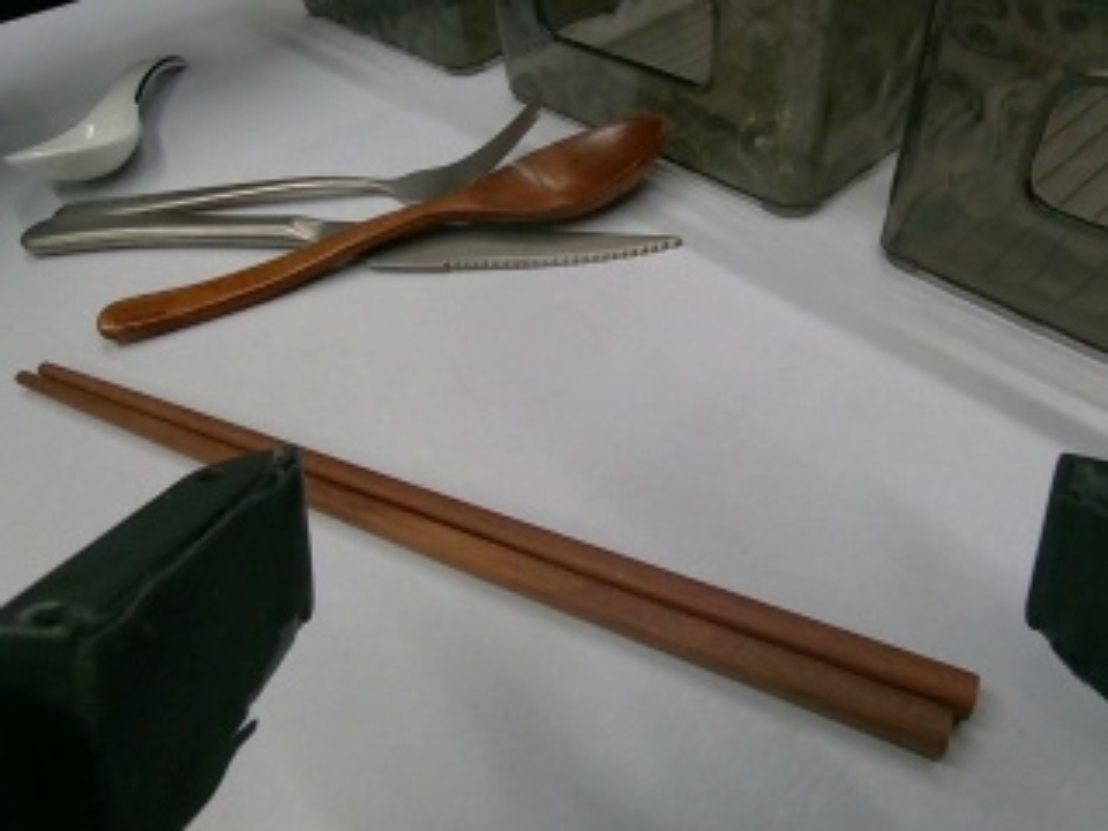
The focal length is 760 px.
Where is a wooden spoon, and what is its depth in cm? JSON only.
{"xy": [559, 181], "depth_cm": 23.3}
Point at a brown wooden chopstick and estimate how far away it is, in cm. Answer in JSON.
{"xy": [884, 711], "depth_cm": 12.5}
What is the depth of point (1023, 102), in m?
0.162
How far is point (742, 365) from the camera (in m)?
0.191
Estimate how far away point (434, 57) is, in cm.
33.4
